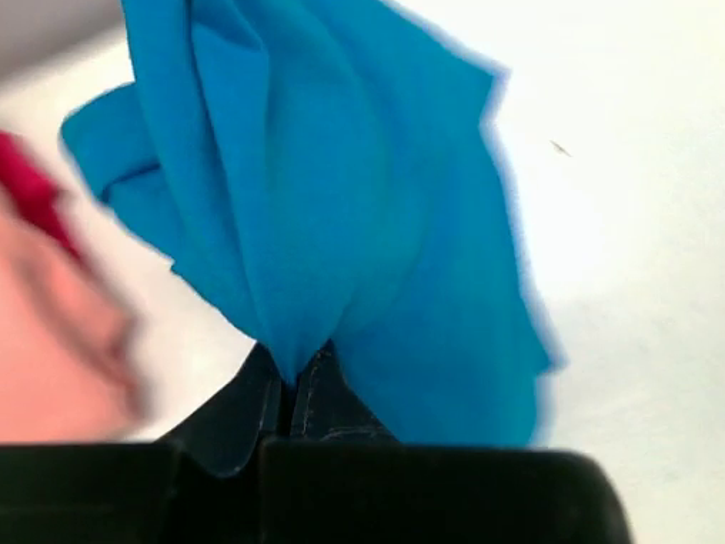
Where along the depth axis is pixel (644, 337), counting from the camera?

30.2 cm

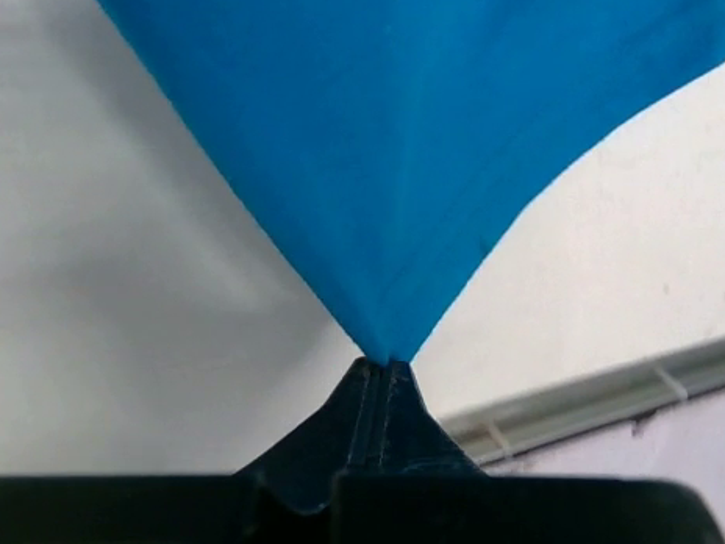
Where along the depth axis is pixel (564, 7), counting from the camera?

15.7 cm

